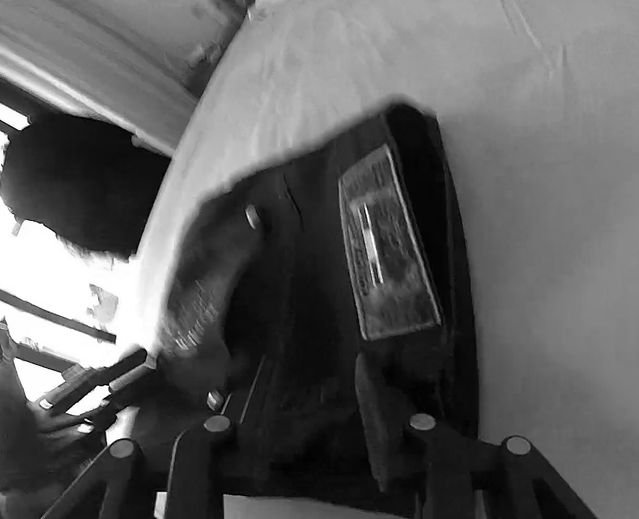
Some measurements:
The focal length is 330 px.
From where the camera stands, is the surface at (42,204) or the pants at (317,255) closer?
pants at (317,255)
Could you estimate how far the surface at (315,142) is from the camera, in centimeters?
29.6
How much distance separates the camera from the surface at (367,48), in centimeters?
32.5
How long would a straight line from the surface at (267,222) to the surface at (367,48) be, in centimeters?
27.2
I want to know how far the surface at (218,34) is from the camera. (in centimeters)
157.4
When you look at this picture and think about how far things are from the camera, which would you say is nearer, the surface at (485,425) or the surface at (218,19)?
surface at (485,425)
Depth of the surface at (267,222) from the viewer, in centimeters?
20.2
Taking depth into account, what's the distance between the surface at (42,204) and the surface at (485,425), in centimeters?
128.0
